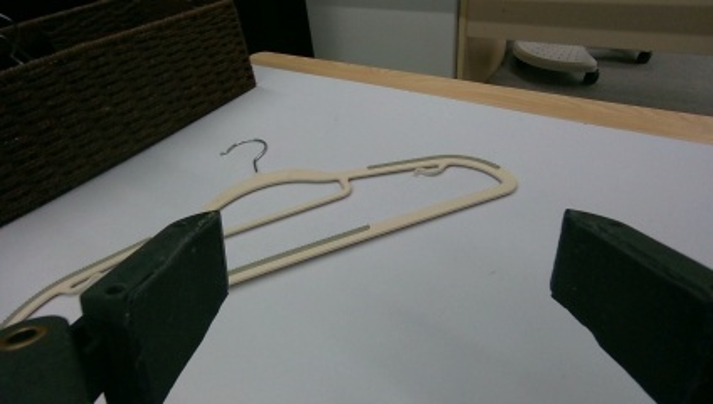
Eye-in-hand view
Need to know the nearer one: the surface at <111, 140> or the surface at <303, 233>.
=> The surface at <303, 233>.
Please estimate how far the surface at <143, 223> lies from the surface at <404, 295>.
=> 24.9 cm.
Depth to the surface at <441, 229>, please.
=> 28.1 cm.
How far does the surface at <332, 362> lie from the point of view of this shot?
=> 21.3 cm.
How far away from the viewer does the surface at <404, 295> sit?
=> 24.2 cm.
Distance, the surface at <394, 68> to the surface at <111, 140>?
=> 138.1 cm.
